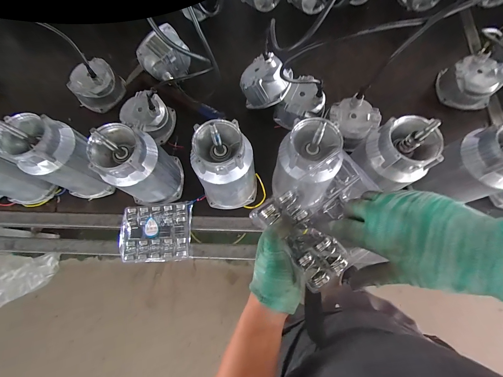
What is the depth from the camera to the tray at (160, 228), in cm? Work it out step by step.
Opposite edges: (119, 233), (191, 233)
Real size across the line of sight ~ 17.0 cm
Apparent size = 191 - 119 = 72 px
Focal length ~ 240 px
Depth = focal length * real size / apparent size = 240 * 17.0 / 72 = 56.7 cm
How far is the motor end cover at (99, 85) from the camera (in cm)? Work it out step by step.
Opposite edges: (77, 65), (115, 105)
Real size across the line of sight ~ 15.8 cm
Apparent size = sqrt((115 - 77)**2 + (105 - 65)**2) = 55 px
Depth = focal length * real size / apparent size = 240 * 15.8 / 55 = 68.9 cm
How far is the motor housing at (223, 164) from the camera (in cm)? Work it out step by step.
Opposite edges: (224, 119), (224, 210)
Real size across the line of sight ~ 18.9 cm
Apparent size = 210 - 119 = 91 px
Depth = focal length * real size / apparent size = 240 * 18.9 / 91 = 49.8 cm
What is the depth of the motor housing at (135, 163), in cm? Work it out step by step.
Opposite edges: (90, 132), (181, 195)
Real size across the line of sight ~ 23.5 cm
Apparent size = sqrt((181 - 90)**2 + (195 - 132)**2) = 111 px
Depth = focal length * real size / apparent size = 240 * 23.5 / 111 = 50.8 cm
